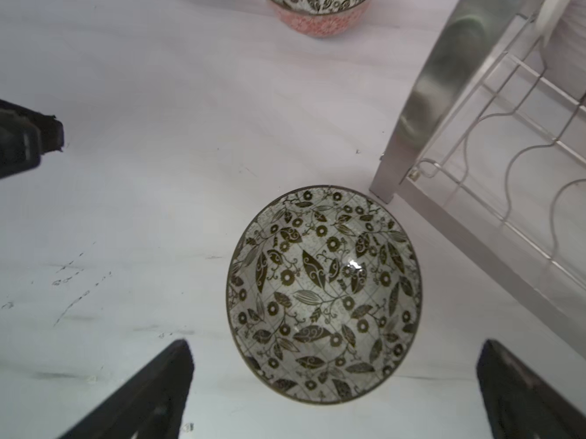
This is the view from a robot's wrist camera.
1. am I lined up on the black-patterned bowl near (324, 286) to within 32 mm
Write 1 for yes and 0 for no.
0
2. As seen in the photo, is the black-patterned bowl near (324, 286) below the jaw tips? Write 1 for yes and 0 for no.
0
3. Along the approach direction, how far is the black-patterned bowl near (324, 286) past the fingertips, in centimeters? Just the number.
11.0
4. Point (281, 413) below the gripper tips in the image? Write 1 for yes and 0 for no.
1
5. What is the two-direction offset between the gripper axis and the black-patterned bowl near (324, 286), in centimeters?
left: 0.4, then down: 7.9
